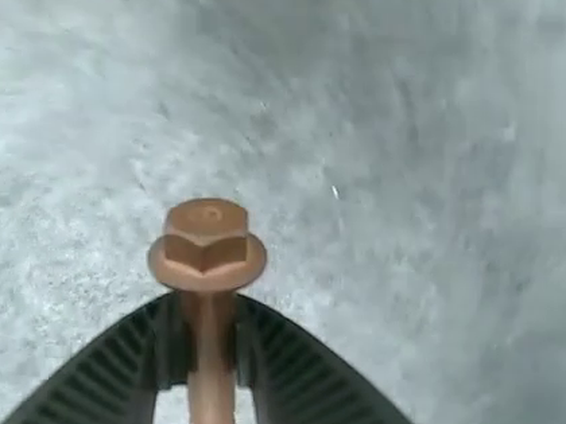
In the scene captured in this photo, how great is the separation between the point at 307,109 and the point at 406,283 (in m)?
0.074

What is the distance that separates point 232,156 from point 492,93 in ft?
0.308

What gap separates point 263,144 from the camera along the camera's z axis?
0.740 feet

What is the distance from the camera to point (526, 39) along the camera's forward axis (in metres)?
0.212

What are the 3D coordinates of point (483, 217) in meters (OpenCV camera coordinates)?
(0.071, 0.002, 0.223)

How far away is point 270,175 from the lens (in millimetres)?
227

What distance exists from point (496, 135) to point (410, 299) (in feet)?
0.217

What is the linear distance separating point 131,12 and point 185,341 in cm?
14.9

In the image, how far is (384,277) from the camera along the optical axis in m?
0.229

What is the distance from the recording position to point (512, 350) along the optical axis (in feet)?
0.755

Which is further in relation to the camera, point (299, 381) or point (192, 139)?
point (192, 139)

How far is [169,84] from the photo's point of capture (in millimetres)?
225

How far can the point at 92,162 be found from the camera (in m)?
0.232

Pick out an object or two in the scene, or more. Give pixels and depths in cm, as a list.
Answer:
- copper hex-head bolt [208, 245]: 11.3 cm

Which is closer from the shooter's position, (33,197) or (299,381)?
(299,381)

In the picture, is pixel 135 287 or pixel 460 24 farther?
pixel 135 287

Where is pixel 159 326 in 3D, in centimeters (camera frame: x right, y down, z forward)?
(-2.4, 2.2, 11.7)

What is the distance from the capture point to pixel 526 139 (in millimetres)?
218
